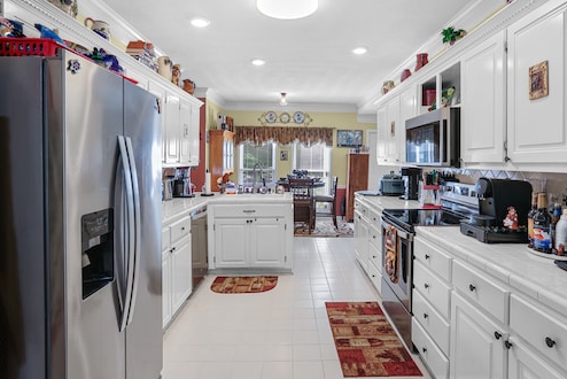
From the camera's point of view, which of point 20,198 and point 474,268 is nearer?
point 20,198

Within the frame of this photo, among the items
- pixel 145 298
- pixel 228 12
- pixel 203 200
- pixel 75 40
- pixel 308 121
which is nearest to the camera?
pixel 145 298

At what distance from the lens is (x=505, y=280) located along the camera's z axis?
1.32 metres

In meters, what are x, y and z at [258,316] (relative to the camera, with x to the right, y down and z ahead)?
(-0.20, 1.07, 2.99)

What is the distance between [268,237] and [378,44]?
240cm

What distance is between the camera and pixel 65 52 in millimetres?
1118

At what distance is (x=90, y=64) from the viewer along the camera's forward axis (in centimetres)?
125

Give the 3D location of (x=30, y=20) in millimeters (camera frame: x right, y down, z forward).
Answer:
(-1350, -910, 1878)

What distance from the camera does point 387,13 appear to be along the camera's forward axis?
107 inches

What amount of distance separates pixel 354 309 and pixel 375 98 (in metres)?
4.06

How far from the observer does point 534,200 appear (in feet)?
5.72

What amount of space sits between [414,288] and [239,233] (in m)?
2.14

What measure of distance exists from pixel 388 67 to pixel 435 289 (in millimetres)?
3301

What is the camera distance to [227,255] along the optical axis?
3943mm

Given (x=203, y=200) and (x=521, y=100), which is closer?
(x=521, y=100)

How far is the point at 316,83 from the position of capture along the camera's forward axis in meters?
5.38

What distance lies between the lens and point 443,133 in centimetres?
251

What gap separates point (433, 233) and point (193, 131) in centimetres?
327

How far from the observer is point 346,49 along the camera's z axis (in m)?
3.72

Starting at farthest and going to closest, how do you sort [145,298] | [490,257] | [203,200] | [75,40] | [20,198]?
[203,200]
[75,40]
[145,298]
[490,257]
[20,198]

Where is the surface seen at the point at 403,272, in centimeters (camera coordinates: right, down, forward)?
(86, 59, 245)

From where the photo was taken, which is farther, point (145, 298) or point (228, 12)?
point (228, 12)

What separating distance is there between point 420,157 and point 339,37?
143cm
